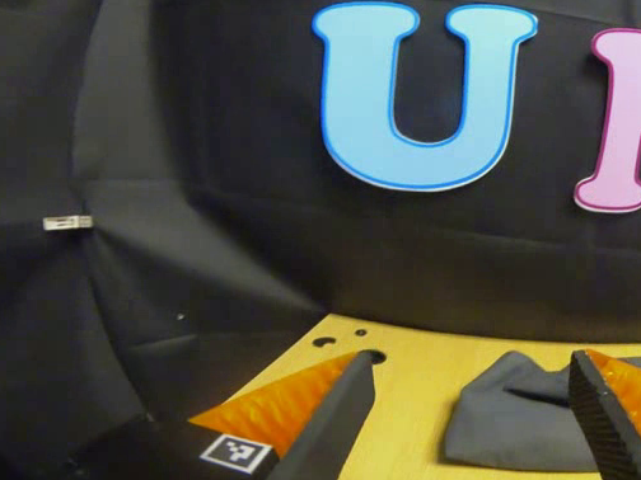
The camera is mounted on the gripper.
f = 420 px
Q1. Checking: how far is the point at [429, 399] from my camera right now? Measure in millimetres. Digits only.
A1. 555

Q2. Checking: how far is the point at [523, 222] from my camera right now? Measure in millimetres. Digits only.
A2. 563

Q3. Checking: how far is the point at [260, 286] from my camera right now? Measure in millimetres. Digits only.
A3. 848

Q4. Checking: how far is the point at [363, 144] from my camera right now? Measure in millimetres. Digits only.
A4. 606

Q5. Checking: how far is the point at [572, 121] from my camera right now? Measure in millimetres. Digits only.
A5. 464

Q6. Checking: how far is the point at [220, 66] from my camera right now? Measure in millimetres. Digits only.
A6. 680

